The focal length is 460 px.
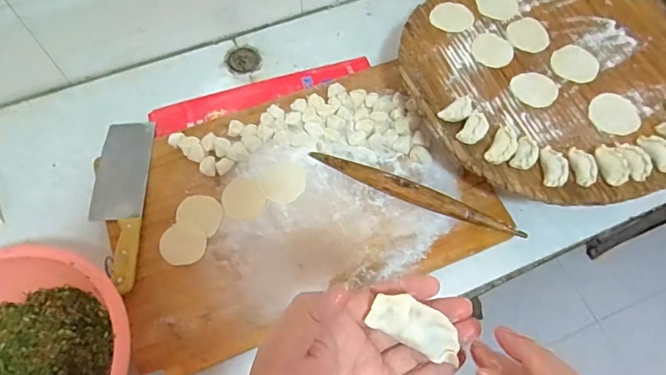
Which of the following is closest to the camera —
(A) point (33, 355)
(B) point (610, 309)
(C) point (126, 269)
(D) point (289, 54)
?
(A) point (33, 355)

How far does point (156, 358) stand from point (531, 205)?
0.637m

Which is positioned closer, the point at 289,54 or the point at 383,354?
the point at 383,354

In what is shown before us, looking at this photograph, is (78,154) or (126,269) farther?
(78,154)

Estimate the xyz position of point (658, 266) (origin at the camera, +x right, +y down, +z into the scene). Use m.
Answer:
(0.990, 0.239, 1.391)

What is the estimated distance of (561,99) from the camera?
2.210ft

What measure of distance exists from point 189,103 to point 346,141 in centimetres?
29.0

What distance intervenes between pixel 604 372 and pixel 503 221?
3.167ft

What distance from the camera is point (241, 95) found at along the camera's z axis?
32.57 inches

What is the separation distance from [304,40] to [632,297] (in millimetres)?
1232

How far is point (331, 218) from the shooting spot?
0.693 meters

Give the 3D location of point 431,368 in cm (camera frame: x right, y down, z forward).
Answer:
(5.8, 10.6, 26.7)

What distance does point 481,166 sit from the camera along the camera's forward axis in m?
0.621

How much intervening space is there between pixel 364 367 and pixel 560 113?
0.549m

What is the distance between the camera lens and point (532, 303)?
4.610ft

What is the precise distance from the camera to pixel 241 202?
27.34 inches

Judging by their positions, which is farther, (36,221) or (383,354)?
(36,221)

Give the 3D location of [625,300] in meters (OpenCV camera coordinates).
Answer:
(0.873, 0.336, 1.365)

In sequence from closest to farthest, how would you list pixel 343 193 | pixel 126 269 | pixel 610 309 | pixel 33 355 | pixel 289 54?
pixel 33 355
pixel 126 269
pixel 343 193
pixel 289 54
pixel 610 309

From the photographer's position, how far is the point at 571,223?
0.752 metres

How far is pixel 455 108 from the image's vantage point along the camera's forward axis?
0.642 meters

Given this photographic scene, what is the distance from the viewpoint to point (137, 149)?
2.390 ft

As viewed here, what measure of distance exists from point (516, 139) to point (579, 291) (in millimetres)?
995
